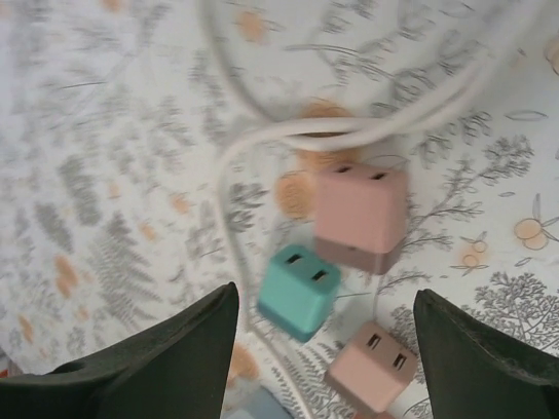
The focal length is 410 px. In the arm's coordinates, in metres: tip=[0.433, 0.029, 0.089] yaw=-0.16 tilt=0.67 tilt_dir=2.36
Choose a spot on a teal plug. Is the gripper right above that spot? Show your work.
Teal plug: at (300, 284)
Where the gripper would land: (381, 246)
Offset right in the image: about -0.047 m
Offset up in the image: about -0.038 m
Image right, in the arm's axes = (cos(yaw), sin(yaw)) = (cos(-0.16), sin(-0.16)) = (0.987, -0.159)
Image up, in the arm's axes = (-sin(yaw), cos(yaw)) = (0.159, 0.987)
Move = offset right * image right + offset up * image up = -0.047 * (0.987, -0.159) + (-0.038) * (0.159, 0.987) = (-0.052, -0.030) m
Target = tip + move = (0.433, 0.029) + (-0.052, -0.030) = (0.381, -0.001) m
Distance to move = sqrt((-0.052)^2 + (-0.030)^2) = 0.060 m
Lined up (within 0.02 m)? 0.060 >= 0.02, so no
